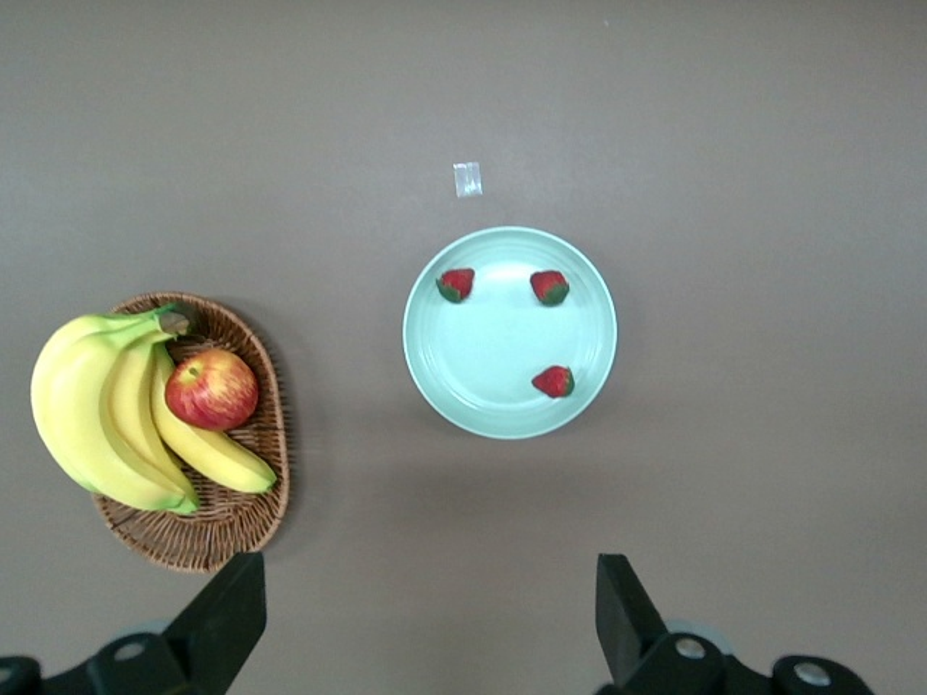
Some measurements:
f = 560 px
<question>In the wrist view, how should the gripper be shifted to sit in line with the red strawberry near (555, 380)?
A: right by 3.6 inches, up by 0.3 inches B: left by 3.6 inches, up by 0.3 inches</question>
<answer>A</answer>
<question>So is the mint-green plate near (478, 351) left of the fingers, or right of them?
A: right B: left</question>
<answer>A</answer>
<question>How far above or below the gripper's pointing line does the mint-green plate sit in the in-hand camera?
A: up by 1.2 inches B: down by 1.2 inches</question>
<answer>A</answer>
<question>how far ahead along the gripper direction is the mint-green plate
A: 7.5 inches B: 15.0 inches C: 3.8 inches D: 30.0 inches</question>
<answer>B</answer>
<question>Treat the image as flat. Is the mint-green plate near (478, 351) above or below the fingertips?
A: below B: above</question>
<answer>B</answer>
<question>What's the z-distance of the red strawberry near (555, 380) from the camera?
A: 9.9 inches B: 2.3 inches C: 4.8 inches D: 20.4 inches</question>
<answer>D</answer>
